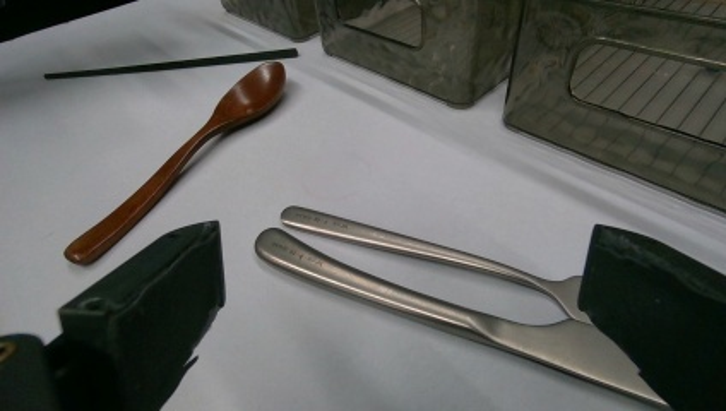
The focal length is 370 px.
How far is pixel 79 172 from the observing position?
24.5 centimetres

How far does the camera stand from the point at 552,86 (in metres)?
0.189

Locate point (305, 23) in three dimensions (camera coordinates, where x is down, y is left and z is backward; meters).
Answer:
(-0.162, 0.051, -0.331)

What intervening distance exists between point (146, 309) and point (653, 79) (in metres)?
0.300

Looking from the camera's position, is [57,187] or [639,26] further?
[57,187]

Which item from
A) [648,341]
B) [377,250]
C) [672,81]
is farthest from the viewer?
[672,81]

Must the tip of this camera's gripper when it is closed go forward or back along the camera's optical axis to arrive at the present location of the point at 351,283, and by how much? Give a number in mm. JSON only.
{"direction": "forward", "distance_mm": 49}

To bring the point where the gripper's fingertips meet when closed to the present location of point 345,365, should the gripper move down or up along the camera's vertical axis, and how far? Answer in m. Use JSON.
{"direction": "down", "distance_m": 0.053}

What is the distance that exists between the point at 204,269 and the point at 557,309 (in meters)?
0.129

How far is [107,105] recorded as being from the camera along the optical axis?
0.303 m

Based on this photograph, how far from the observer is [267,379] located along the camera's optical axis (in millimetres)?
139

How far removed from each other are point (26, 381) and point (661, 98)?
11.74 inches

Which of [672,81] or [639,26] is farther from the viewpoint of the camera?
[672,81]

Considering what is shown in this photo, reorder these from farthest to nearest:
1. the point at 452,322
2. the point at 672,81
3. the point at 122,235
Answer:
the point at 672,81 → the point at 122,235 → the point at 452,322

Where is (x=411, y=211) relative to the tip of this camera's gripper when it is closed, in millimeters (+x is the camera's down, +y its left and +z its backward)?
(-3, -16, -73)

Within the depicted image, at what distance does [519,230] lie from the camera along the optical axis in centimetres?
16.9

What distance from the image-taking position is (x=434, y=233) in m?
0.175

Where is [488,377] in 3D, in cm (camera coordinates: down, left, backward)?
(6.0, -4.4, -12.9)

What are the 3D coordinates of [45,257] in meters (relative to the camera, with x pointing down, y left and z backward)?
(0.028, 0.169, -0.196)

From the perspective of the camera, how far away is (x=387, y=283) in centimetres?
15.8

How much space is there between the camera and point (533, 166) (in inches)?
7.65

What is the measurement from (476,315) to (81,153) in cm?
28.1

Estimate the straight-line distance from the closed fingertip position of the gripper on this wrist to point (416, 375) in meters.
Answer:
0.059

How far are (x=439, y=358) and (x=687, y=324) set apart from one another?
0.088 m

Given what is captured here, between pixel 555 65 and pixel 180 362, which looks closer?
pixel 180 362

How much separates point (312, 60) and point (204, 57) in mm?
111

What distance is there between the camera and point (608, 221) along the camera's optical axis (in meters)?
0.167
